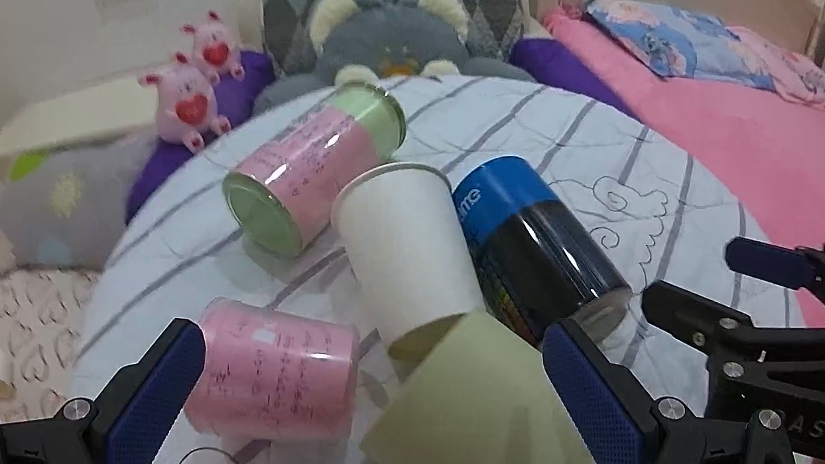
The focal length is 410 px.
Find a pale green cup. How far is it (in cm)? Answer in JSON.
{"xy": [487, 431], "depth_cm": 11.4}
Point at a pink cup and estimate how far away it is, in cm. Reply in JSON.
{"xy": [274, 375], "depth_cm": 14.5}
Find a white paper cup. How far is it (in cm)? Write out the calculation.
Location: (410, 246)
Edges: (353, 272), (462, 229)
Span in pixels = sqrt((462 - 353)^2 + (272 - 229)^2) = 117 px
Physical span: about 5.9 cm
Distance from the camera = focal length * physical span / span in pixels = 410 * 5.9 / 117 = 20.7 cm
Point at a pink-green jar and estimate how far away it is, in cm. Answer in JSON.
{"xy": [314, 173], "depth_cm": 24.2}
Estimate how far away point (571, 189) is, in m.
0.30
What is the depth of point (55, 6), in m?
0.96
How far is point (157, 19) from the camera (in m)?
1.07
